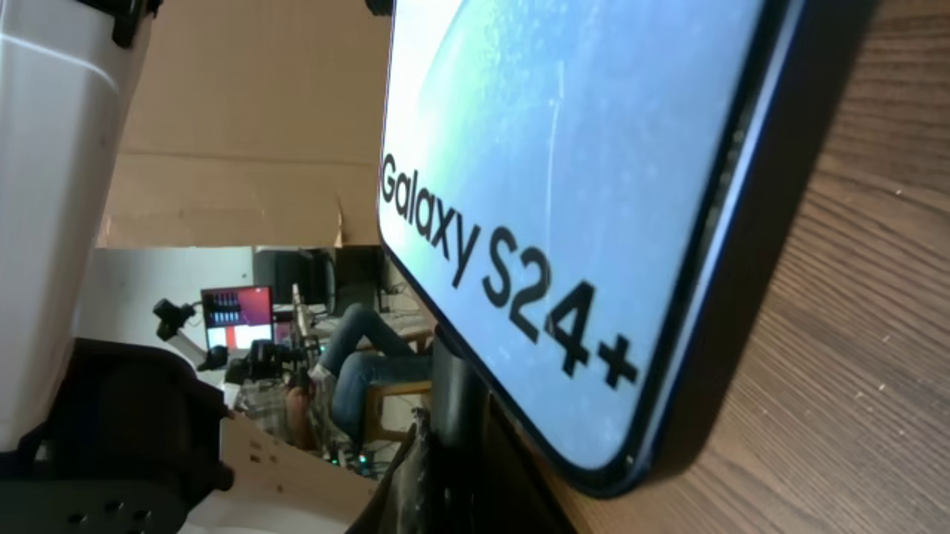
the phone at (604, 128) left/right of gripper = right
